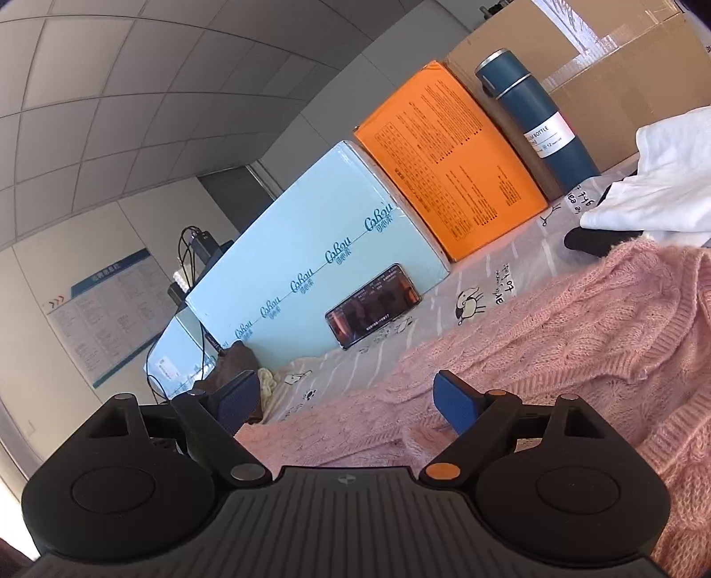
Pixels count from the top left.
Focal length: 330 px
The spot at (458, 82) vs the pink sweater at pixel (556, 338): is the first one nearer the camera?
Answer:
nope
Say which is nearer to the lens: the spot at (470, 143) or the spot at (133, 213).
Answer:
spot at (470, 143)
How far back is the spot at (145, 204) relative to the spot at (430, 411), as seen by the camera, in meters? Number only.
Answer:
2.58
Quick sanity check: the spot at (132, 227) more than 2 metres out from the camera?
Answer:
yep
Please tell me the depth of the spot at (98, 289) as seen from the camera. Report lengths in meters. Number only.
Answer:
2.14
